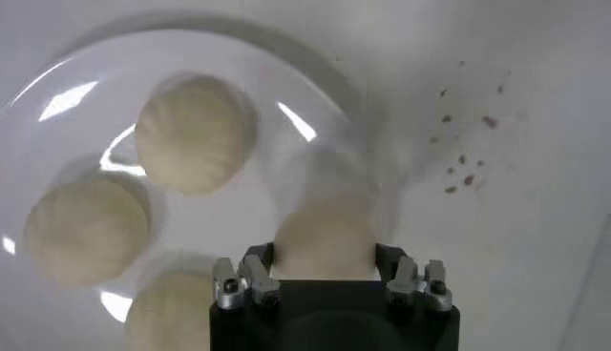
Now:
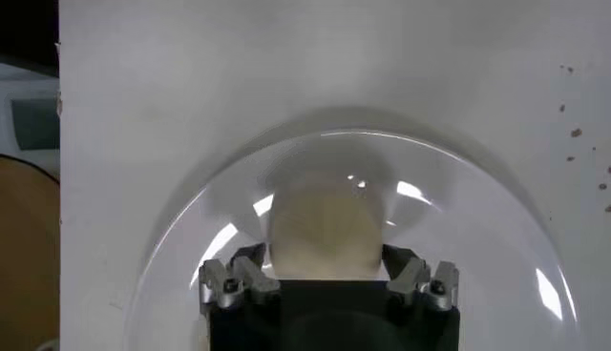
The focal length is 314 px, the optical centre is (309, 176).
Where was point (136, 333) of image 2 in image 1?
out of view
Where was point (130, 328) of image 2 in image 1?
out of view
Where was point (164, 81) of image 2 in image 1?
out of view
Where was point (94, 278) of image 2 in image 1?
out of view
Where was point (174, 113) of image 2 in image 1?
out of view
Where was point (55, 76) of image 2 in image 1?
out of view
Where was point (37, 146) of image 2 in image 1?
out of view
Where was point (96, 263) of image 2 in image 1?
out of view
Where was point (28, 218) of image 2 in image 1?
out of view
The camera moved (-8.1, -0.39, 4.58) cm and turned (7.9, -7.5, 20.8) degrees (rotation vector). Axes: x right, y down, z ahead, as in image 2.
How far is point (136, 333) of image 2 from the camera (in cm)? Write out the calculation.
Same point in image 1: out of view, so can't triangulate
Depth by eye ≈ 22.1 cm
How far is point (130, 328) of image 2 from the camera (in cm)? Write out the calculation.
Same point in image 1: out of view, so can't triangulate
Depth by eye ≈ 21.9 cm
